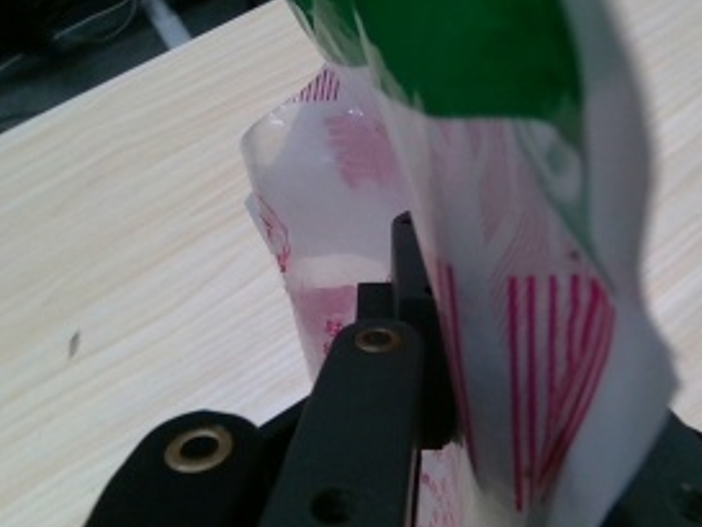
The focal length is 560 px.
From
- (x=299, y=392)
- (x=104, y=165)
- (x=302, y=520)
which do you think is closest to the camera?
(x=302, y=520)

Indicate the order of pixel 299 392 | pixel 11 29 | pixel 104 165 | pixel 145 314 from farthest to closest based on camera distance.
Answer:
1. pixel 11 29
2. pixel 104 165
3. pixel 145 314
4. pixel 299 392

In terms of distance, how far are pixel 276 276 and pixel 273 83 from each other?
17.1 centimetres

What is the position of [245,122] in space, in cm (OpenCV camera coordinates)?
(-7.4, -10.0, 40.2)

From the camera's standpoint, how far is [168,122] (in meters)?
0.418

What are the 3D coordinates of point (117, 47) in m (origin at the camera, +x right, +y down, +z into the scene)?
(-0.654, -0.609, 1.619)

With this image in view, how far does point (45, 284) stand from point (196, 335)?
0.113 metres

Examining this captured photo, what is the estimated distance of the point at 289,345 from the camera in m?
0.298

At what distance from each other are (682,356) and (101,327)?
1.009ft

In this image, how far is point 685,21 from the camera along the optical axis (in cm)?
37.4

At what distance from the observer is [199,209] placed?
1.195ft

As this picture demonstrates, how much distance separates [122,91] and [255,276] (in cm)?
22.4

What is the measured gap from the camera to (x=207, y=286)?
0.330 m

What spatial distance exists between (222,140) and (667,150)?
289 mm

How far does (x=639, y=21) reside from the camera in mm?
382

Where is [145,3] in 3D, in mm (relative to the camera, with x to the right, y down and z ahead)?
(-558, -710, 1562)

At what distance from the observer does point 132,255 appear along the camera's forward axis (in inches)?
13.92

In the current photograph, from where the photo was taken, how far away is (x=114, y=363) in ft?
1.032

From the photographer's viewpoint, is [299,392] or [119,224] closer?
[299,392]

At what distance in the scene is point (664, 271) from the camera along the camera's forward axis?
27.6 centimetres

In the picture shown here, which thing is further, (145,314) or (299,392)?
(145,314)

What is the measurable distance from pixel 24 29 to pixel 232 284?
4.812 ft

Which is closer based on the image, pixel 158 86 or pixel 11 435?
pixel 11 435
